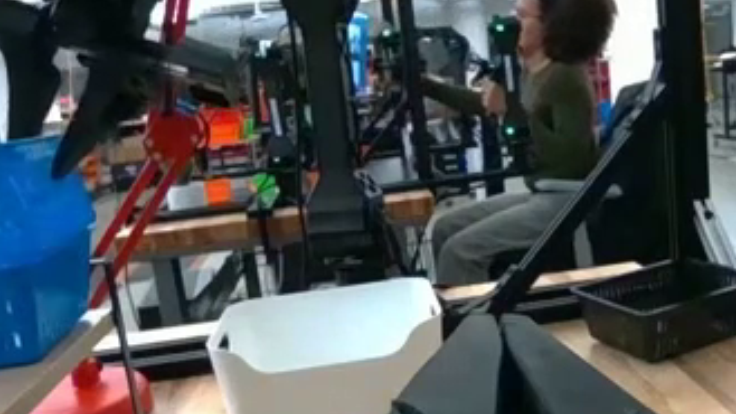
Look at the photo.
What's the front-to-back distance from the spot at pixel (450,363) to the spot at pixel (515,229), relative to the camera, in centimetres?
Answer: 180.7 cm
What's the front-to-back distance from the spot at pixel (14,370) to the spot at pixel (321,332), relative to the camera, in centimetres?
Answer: 28.3 cm
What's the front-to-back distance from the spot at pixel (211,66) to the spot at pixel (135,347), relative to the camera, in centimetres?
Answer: 33.7 cm
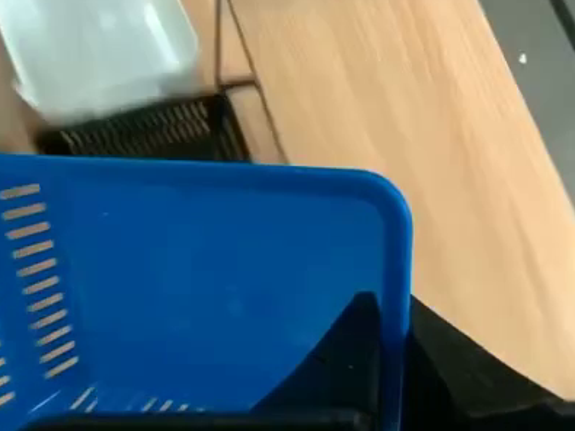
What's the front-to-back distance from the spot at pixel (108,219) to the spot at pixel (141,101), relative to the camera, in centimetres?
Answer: 24.3 cm
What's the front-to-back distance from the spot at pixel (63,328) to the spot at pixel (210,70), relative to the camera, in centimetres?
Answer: 30.2 cm
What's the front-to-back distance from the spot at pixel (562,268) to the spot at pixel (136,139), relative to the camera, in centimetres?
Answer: 11.8 cm
